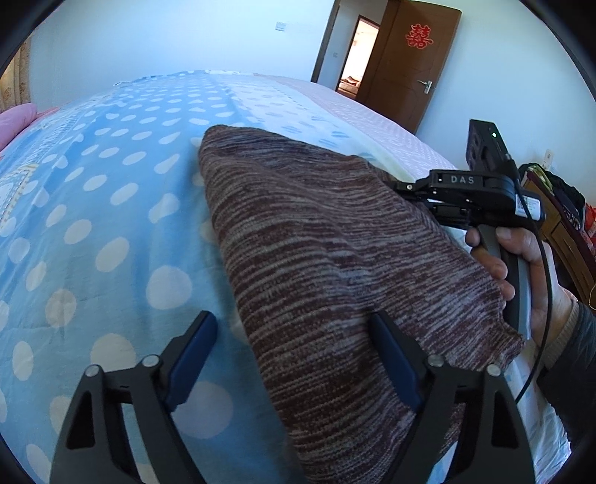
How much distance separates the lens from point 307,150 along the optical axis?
0.201m

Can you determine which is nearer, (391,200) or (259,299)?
(259,299)

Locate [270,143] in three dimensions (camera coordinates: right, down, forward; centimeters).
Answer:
(-1.9, -10.0, 18.7)

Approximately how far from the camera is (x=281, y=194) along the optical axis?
5.06 inches

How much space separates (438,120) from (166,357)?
2384 mm

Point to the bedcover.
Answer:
[93, 223]

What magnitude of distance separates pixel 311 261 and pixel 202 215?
9.7cm

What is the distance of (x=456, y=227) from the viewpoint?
0.209m

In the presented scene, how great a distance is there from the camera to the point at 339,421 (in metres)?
0.069

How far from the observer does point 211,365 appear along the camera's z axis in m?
0.098

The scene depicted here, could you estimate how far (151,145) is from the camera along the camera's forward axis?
0.218 meters

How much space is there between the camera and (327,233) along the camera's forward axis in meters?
0.121

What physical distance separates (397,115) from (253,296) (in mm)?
2496

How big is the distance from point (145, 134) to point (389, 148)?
0.420 m

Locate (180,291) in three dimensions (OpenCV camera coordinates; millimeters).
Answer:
(-62, 21, 117)

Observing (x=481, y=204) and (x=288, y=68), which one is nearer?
(x=481, y=204)

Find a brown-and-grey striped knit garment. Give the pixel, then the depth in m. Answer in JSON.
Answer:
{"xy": [317, 242], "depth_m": 0.112}

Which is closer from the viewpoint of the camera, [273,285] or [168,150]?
[273,285]

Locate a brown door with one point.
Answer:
(409, 67)

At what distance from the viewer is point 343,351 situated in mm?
84
